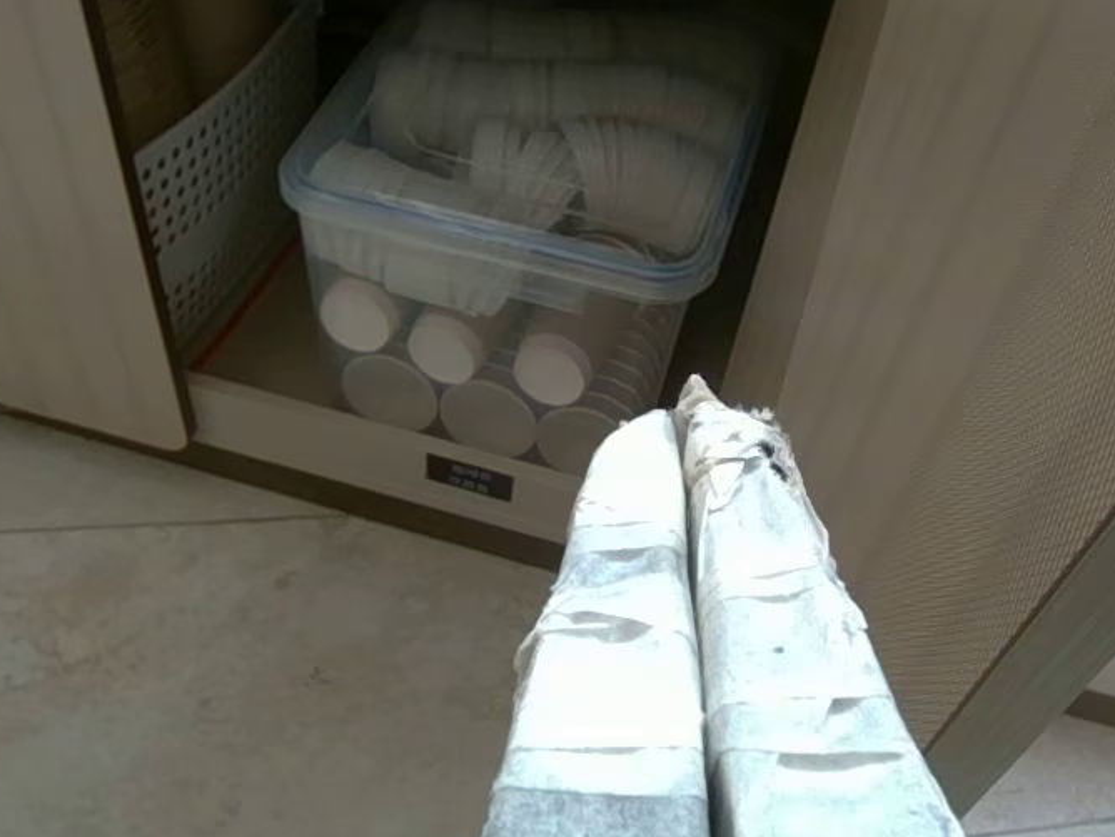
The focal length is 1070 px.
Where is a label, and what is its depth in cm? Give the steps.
Location: (459, 473)
Edge pixels: (425, 464), (510, 489)
Apparent span = √((510 − 425)² + (489 − 464)²) = 89 px
Real span ≈ 7.1 cm
Distance = focal length × real span ÷ apparent span = 1070 × 7.1 ÷ 89 = 85.4 cm
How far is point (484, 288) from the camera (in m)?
0.74
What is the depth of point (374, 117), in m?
0.80
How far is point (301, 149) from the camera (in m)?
0.73
